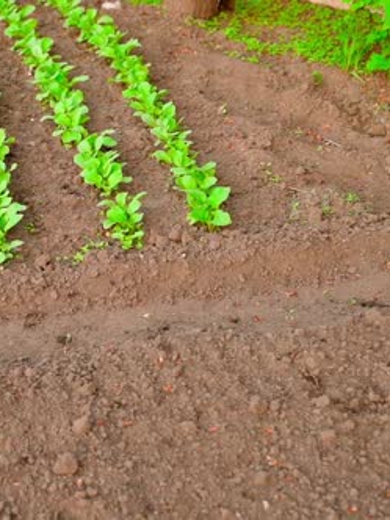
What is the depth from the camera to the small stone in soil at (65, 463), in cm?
369.9
